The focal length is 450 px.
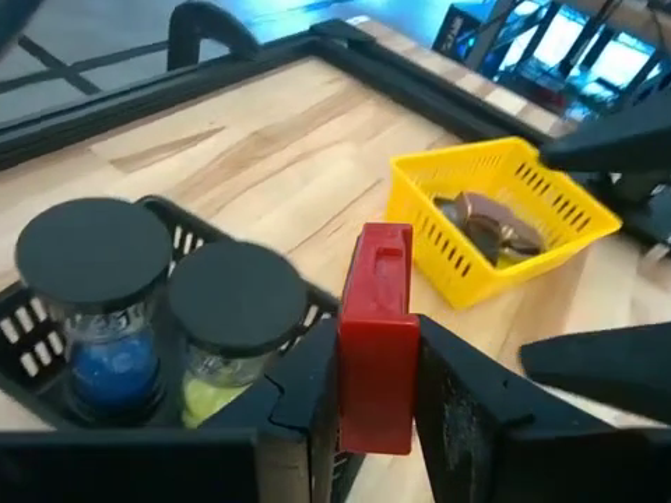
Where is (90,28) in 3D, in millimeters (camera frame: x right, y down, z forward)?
(-1142, -1037, 2092)

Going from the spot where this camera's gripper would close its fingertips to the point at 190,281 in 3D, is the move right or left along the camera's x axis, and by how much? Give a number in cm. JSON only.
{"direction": "left", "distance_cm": 5.7}

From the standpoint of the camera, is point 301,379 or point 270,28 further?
point 270,28

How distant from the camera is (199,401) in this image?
0.18m

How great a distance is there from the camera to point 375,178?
0.39 metres

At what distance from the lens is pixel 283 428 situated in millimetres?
57

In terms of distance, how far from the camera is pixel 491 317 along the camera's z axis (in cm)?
31.5

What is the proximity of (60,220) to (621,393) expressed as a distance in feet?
0.56

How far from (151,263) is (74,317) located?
2.9 cm

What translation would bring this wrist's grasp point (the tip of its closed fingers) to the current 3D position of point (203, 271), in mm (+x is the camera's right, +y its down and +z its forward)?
(-54, -13, 42)

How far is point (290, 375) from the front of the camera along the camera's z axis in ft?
0.24

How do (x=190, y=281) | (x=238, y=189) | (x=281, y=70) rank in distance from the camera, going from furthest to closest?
(x=281, y=70)
(x=238, y=189)
(x=190, y=281)

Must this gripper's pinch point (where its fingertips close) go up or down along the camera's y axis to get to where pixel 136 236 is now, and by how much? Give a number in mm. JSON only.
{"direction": "up", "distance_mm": 25}

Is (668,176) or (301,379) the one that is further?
(668,176)

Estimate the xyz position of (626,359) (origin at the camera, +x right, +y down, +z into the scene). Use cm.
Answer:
(7.4, 2.8, 11.5)

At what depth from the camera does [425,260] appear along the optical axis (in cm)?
31.5

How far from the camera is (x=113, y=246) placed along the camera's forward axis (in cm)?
14.8

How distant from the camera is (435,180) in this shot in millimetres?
354

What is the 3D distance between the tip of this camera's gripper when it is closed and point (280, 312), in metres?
0.05

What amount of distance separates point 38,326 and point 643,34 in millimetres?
1670

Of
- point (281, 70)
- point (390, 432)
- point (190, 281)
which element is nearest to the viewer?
point (390, 432)

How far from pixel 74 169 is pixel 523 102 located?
0.53 m

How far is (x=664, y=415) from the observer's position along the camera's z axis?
0.348 ft

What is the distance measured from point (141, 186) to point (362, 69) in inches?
11.86

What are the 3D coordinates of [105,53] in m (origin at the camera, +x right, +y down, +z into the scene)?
(-1.012, -0.869, 1.979)

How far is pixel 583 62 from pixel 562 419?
3.38 meters
